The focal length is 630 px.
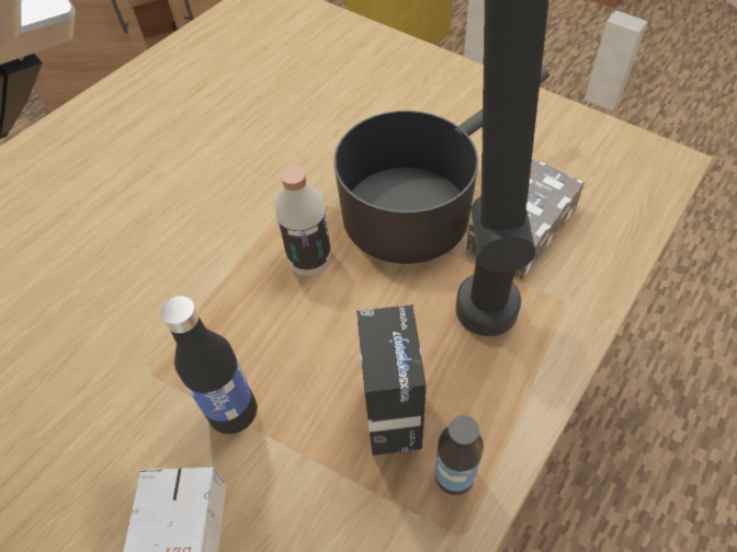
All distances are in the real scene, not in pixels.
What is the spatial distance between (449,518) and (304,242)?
38.6 cm

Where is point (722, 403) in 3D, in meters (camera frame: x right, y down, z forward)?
(0.941, 0.340, 1.609)

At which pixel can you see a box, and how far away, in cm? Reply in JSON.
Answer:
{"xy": [393, 378], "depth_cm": 60.7}

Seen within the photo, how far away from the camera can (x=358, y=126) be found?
90.9cm

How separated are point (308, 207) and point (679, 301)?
1.422 metres

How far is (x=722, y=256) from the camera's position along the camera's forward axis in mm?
1886

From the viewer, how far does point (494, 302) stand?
0.787 meters

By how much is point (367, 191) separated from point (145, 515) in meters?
0.547

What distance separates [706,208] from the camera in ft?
6.568

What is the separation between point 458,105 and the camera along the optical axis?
1.098m

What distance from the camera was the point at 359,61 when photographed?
1181mm

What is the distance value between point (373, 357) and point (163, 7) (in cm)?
210.7

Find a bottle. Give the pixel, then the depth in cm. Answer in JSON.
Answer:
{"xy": [303, 223], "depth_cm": 80.5}

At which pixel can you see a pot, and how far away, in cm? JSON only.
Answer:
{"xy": [408, 179], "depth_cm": 99.3}

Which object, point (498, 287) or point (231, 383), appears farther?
point (498, 287)

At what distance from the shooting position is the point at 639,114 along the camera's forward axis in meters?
2.281

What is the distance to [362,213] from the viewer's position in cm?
84.0

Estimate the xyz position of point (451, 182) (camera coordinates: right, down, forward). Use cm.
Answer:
(13.1, -14.8, 98.4)

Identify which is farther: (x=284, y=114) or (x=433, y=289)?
(x=284, y=114)
